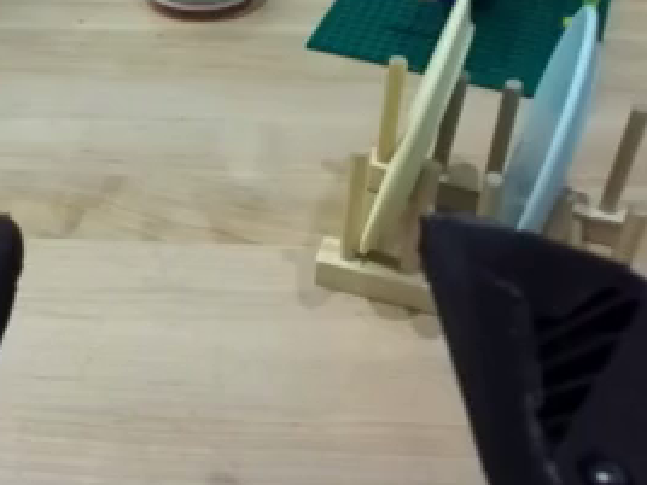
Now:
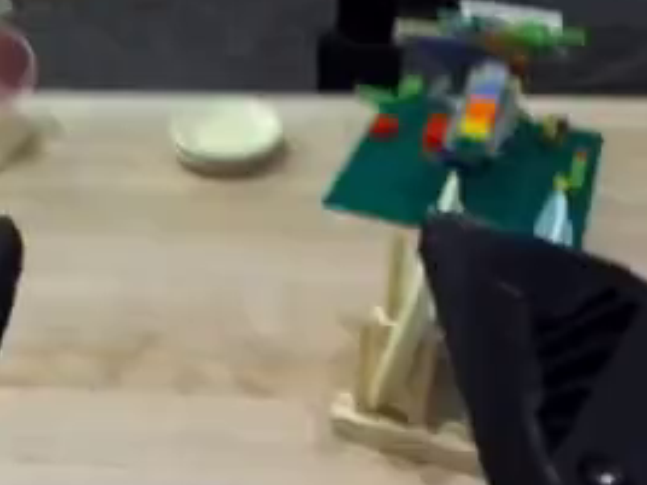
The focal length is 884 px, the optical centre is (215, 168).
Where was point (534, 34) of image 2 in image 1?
out of view
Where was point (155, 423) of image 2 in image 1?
[120, 273]
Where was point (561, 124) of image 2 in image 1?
out of view
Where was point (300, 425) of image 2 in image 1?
[281, 274]
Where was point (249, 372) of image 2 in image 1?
[225, 220]
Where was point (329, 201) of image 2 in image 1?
[314, 43]
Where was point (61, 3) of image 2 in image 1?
out of view
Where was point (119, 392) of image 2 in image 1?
[80, 241]
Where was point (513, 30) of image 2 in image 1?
out of view
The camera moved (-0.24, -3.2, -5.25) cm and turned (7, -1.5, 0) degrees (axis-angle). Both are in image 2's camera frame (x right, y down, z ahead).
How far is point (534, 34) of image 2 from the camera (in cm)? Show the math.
In image 1: out of view, so can't triangulate
Estimated depth ≈ 56.7 cm
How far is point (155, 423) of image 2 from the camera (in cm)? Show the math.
In image 1: (120, 273)
Lens distortion: small
With the camera's turn undone = (120, 273) rotated by (-7, 1.5, 0) degrees = (142, 384)
Parallax in y = 384 - 423 = -39 px
Pixels from centre = 384 - 168 = 216 px
Depth = (focal length × move down - pixels from centre × move ahead) / parallax = (884 × (-3.2) - 216 × (-5.25)) / (-39) = (-2828.8 - (-1134)) / (-39) = -1694.8 / (-39) = 43.5 cm
